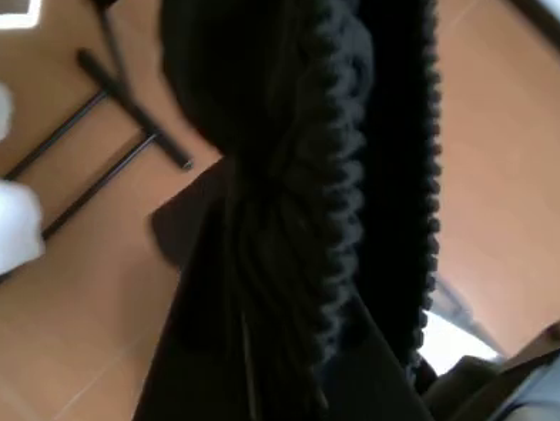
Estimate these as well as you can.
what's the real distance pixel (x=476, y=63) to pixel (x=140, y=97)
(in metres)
0.911 metres

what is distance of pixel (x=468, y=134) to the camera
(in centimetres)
132.1 centimetres

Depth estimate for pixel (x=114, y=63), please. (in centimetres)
113.4 centimetres

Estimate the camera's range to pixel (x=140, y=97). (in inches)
44.9 inches

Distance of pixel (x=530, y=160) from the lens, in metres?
1.350 metres

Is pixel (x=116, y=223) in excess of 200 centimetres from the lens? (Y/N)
N

